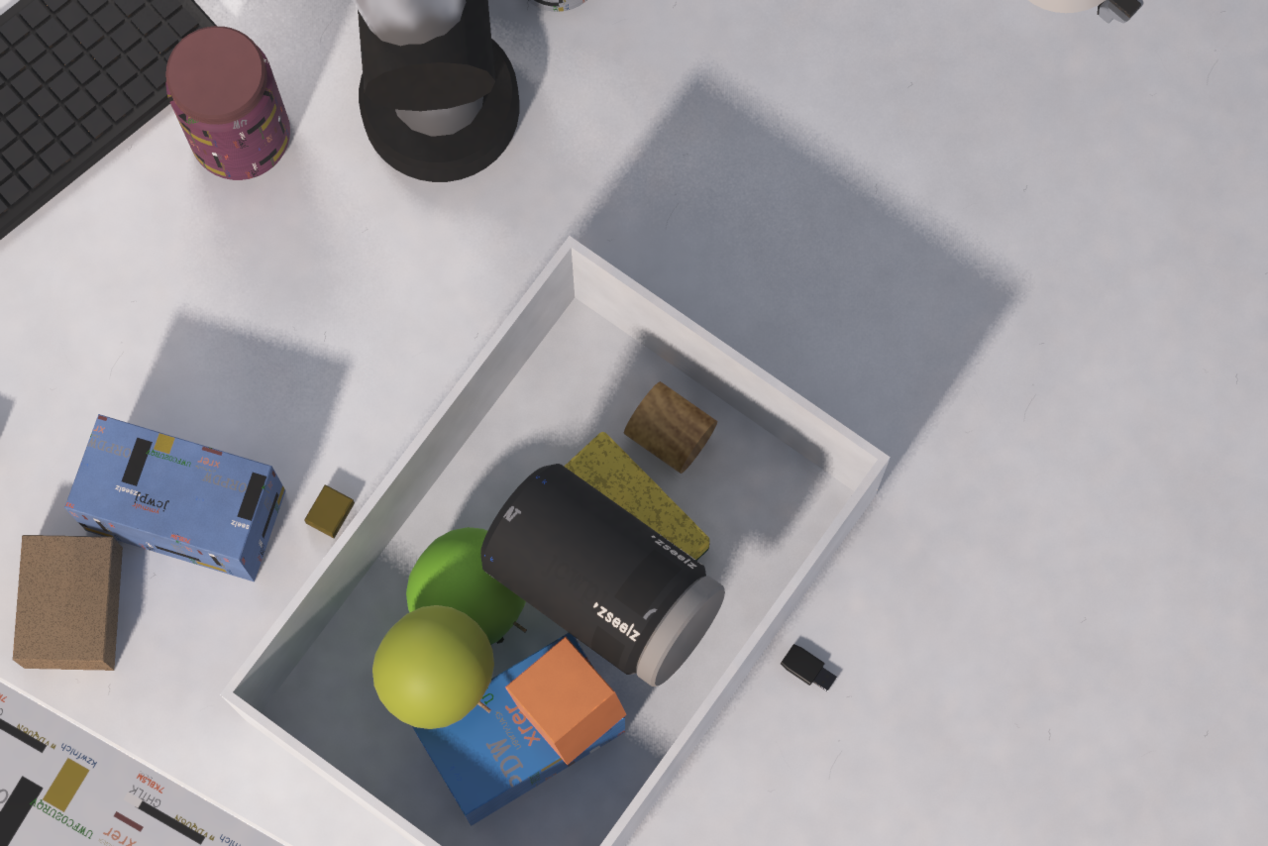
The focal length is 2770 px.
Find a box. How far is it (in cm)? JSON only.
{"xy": [175, 497], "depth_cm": 184.8}
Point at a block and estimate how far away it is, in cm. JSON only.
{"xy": [329, 511], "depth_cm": 191.1}
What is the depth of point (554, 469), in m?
1.791
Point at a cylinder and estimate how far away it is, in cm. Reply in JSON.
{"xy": [670, 427], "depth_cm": 189.2}
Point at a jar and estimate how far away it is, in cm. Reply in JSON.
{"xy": [601, 574], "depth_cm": 175.1}
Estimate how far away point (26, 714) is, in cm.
273.8
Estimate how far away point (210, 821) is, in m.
2.712
